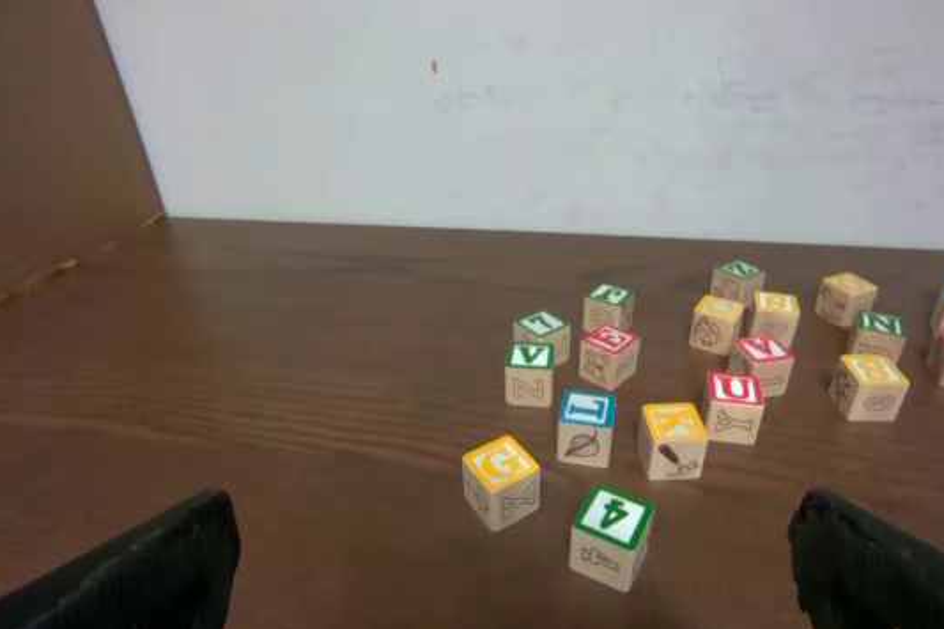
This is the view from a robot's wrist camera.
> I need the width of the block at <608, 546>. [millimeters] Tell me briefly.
It's about 32 mm across.
